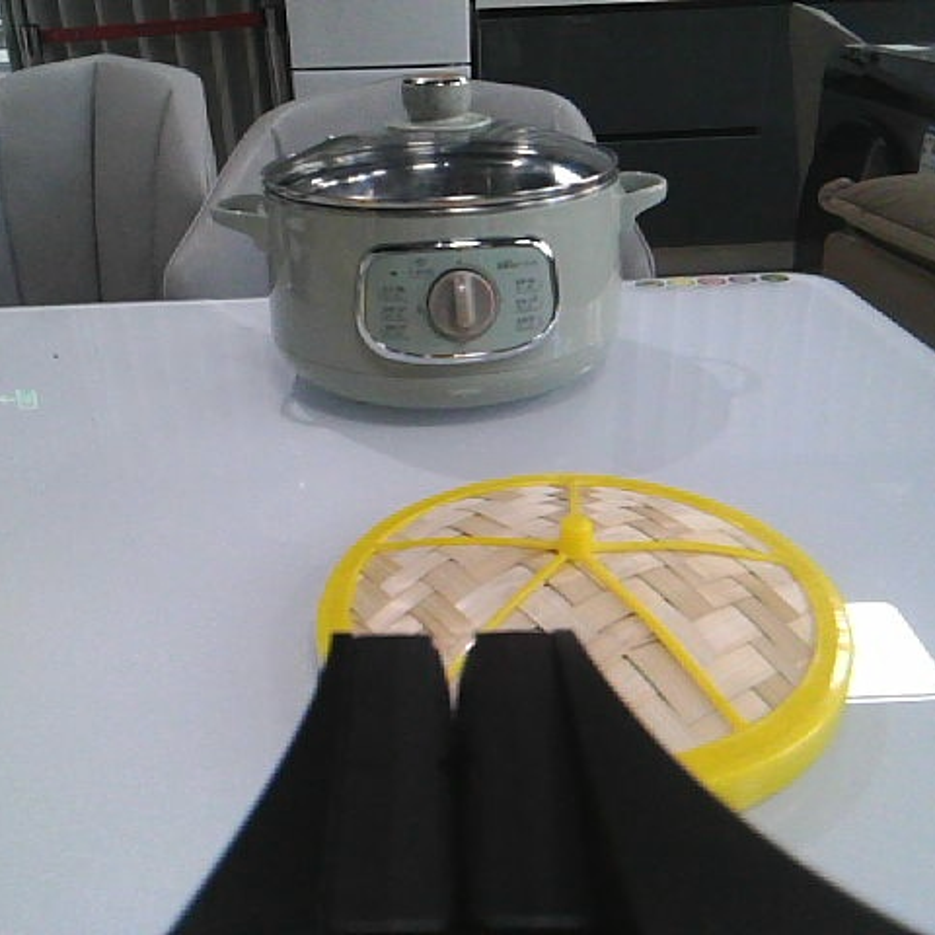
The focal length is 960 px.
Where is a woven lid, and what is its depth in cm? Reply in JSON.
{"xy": [704, 614], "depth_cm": 37.3}
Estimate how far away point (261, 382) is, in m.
0.69
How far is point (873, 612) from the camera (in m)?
0.42
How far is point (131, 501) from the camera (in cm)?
53.9
